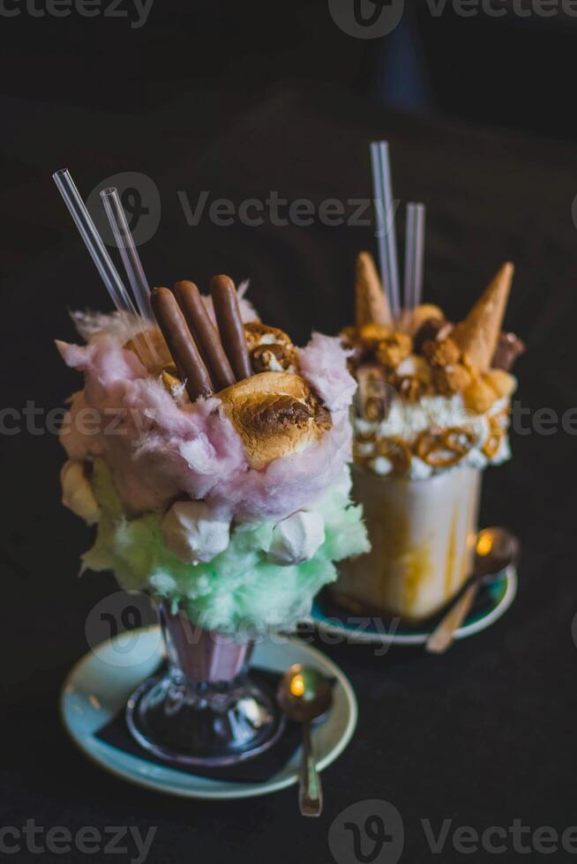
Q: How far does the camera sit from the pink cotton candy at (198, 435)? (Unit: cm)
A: 81.5 cm from the camera.
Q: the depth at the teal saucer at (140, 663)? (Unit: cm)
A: 100.3 cm from the camera.
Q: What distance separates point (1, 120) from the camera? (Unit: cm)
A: It's 125.2 cm away.
